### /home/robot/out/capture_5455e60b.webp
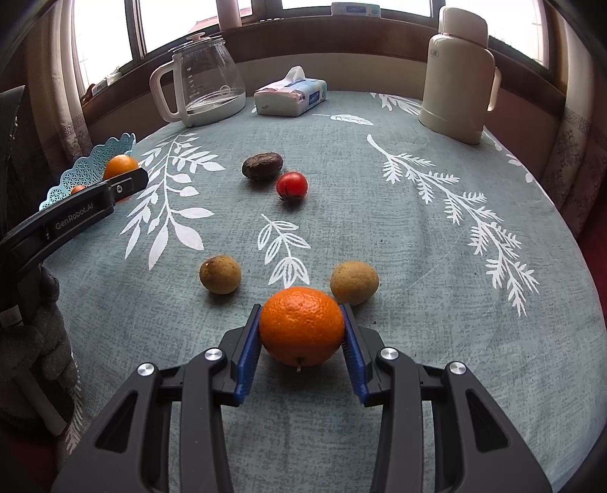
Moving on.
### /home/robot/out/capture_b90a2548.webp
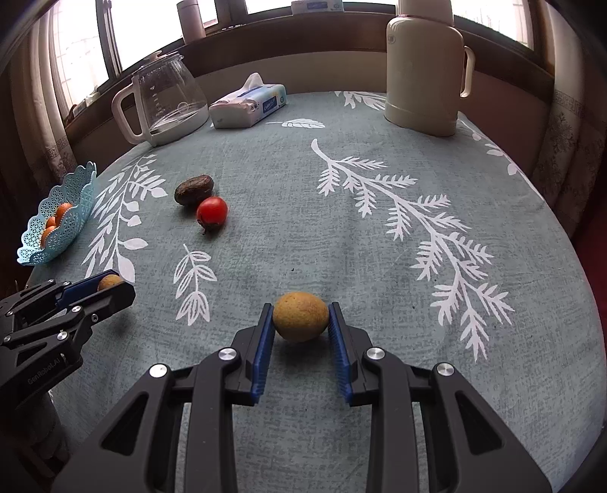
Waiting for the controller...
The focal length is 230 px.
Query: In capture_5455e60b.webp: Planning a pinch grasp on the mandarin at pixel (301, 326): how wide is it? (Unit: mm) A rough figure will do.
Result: 37 mm
